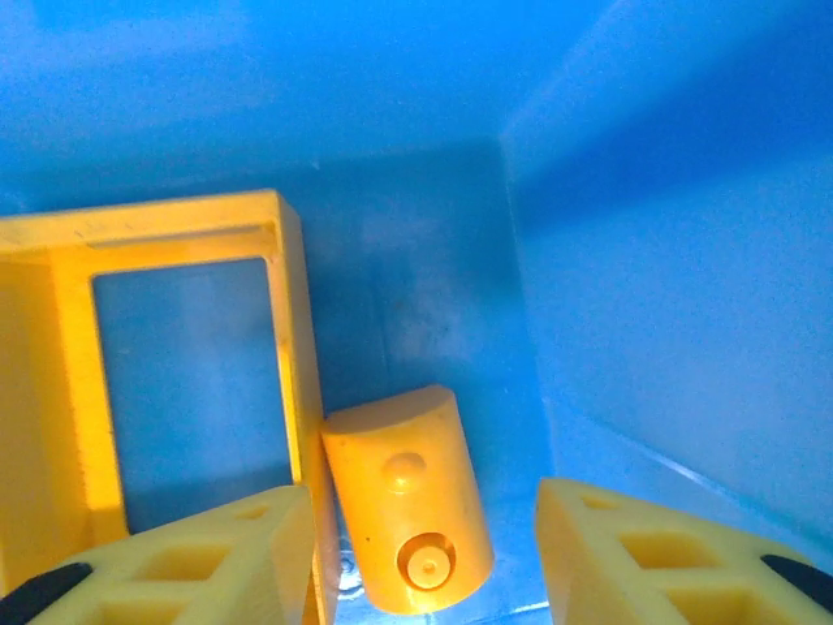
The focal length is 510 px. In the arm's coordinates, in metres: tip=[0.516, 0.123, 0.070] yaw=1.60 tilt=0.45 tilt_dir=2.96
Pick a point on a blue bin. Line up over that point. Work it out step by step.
Blue bin: at (562, 202)
Going straight down, the gripper lands at: (415, 475)
Offset right in the image ≈ 0.033 m
Offset up in the image ≈ 0.058 m
Image right, in the arm's axes = (cos(yaw), sin(yaw)) = (cos(1.60), sin(1.60)) = (-0.029, 1.000)
Image up, in the arm's axes = (-sin(yaw), cos(yaw)) = (-1.000, -0.029)
Move = offset right * image right + offset up * image up = 0.033 * (-0.029, 1.000) + 0.058 * (-1.000, -0.029) = (-0.059, 0.031) m
Target = tip + move = (0.516, 0.123) + (-0.059, 0.031) = (0.457, 0.154) m
Length of the move = sqrt((-0.059)^2 + 0.031^2) = 0.067 m
Lined up already (within 0.02 m)? 0.067 >= 0.02, so no
